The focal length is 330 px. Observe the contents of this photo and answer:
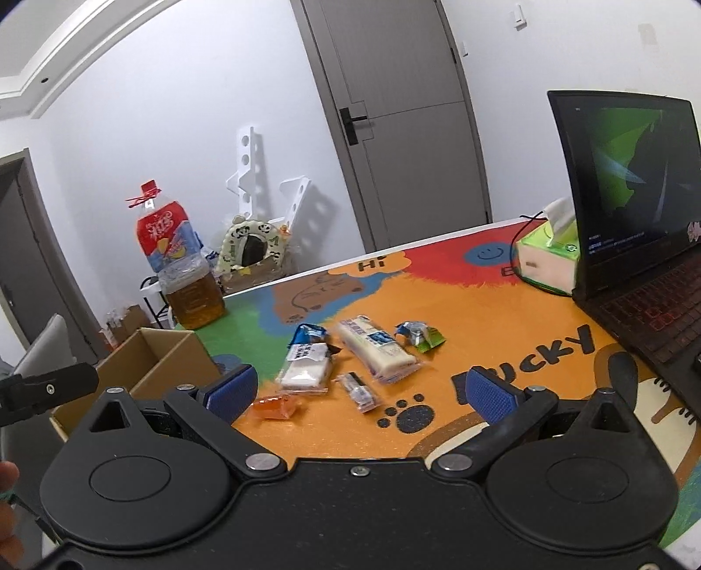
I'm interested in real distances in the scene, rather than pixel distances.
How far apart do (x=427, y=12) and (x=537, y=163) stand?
118.6 centimetres

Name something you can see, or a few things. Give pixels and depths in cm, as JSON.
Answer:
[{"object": "colourful table", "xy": [503, 316], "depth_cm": 37.5}]

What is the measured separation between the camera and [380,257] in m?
0.637

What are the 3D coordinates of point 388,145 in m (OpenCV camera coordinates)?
(0.172, -0.854, 1.812)

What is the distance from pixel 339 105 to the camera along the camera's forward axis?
169.4cm

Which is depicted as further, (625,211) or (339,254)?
(339,254)

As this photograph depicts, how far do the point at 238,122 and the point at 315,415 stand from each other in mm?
1926

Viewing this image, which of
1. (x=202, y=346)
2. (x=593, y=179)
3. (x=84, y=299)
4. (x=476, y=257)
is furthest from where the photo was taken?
(x=84, y=299)

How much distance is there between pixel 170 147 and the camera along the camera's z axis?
173.7 centimetres

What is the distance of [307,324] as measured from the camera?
0.425 metres

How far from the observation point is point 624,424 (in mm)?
61

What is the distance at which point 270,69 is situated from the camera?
1571mm

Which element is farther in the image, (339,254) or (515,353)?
(339,254)

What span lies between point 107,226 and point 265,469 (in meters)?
2.750

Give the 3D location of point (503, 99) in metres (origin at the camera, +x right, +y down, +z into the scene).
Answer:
(0.685, -0.910, 1.267)

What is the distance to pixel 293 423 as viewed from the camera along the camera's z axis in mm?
318

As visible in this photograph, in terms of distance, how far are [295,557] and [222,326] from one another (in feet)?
1.920

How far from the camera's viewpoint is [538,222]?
57.4 cm
